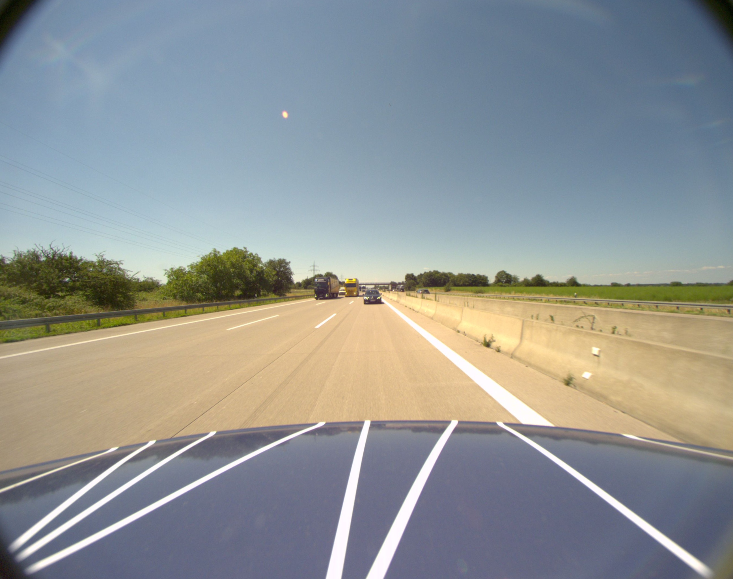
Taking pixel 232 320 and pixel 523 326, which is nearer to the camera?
pixel 523 326

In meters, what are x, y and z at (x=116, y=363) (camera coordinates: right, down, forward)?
(-6.25, 1.76, 6.40)

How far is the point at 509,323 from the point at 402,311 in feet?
28.6

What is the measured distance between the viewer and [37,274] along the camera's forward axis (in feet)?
67.1

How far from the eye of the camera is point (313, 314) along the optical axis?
1756cm

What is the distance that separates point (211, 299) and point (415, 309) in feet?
95.9

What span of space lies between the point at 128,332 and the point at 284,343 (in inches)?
355

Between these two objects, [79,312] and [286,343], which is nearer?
[286,343]

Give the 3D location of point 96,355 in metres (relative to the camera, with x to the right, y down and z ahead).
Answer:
(-7.65, 1.79, 7.26)

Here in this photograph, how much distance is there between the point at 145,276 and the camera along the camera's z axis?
47816 millimetres

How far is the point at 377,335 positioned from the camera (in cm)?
906

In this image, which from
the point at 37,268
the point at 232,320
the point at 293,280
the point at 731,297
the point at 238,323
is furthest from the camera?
the point at 293,280

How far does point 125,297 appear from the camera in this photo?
77.6ft

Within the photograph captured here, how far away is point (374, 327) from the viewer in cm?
1089

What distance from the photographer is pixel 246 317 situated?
17213mm

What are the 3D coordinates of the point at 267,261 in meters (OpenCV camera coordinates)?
(-22.91, -7.10, 58.67)

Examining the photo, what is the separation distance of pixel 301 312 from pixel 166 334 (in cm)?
910

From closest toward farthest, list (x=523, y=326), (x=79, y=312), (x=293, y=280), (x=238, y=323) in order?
(x=523, y=326)
(x=238, y=323)
(x=79, y=312)
(x=293, y=280)

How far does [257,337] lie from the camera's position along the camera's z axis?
30.4 ft

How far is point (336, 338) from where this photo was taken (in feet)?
28.6

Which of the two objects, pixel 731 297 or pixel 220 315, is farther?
pixel 731 297

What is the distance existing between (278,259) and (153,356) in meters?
55.1

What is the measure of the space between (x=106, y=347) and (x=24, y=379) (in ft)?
11.3
